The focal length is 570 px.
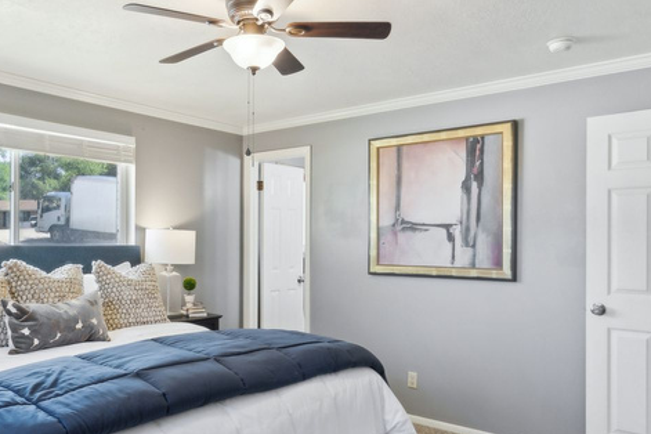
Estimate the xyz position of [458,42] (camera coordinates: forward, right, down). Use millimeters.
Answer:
(3330, 677, -937)

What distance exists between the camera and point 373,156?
182 inches

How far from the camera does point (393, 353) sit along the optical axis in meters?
4.51

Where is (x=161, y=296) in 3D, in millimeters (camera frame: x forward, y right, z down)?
(4011, -1229, 591)

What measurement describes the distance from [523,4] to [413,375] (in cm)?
267

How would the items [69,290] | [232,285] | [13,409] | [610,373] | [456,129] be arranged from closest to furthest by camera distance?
1. [13,409]
2. [69,290]
3. [610,373]
4. [456,129]
5. [232,285]

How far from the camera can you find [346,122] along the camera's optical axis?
15.7 feet

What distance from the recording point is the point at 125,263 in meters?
3.94

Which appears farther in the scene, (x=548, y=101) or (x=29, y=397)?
(x=548, y=101)

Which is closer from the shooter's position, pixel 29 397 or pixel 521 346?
pixel 29 397

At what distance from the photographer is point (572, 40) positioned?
338cm

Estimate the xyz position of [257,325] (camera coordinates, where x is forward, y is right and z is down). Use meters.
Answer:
(5.21, -0.66, 1.02)

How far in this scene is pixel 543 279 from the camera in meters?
3.96

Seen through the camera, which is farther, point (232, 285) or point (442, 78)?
point (232, 285)

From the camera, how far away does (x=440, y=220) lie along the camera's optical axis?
14.2ft

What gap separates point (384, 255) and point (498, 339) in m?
1.00

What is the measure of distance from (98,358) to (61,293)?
1.10 metres

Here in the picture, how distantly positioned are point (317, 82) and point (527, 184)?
1.54 m

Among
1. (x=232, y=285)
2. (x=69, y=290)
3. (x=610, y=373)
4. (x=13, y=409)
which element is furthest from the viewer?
(x=232, y=285)

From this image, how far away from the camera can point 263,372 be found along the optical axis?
2.15 m

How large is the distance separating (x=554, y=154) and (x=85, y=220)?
3.25m

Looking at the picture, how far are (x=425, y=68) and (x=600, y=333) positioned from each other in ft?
6.26

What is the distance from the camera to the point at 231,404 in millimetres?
1971
